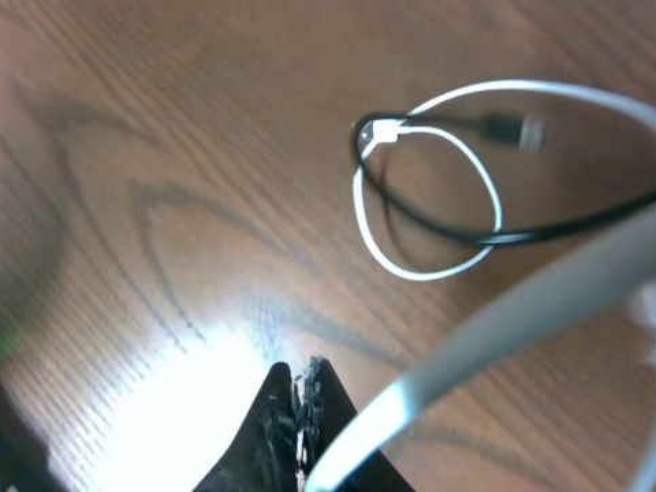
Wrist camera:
Query: what is distance of the surface at 63,33 to the camera
Result: About 29.1 cm
Query: Under 50 cm from the camera, the surface at 438,245?
Result: Yes
Query: How far from the camera would you say the surface at 294,26 is?
Result: About 28.2 cm
Query: Tell me the distance from the camera to the surface at 621,327.
Result: About 25.1 cm
Query: What is the distance between the camera and the surface at 369,256?
Result: About 26.3 cm
Query: What's the distance to the surface at 537,93 from the camera position?
Result: About 26.8 cm
